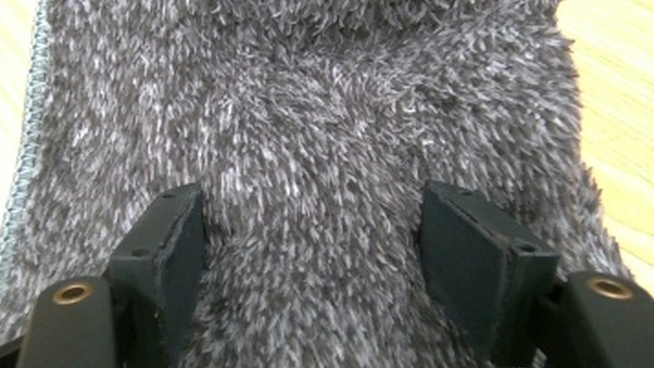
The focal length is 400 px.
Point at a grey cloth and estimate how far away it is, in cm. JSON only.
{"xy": [308, 86], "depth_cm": 11.7}
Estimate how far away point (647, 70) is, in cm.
14.2
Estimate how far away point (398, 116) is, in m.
0.11
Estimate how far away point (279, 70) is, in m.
0.12
